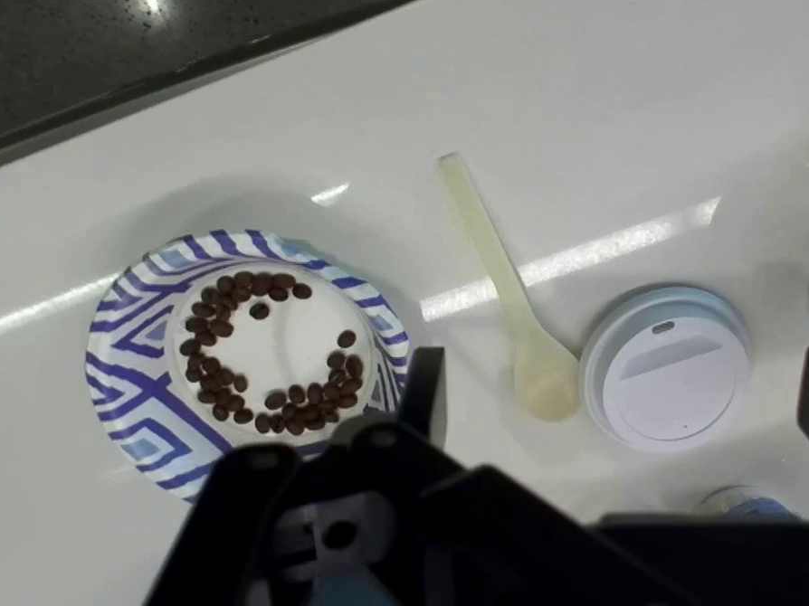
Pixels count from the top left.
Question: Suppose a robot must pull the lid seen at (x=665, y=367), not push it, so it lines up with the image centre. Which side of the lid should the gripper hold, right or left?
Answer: left

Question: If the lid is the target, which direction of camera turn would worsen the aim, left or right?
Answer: left

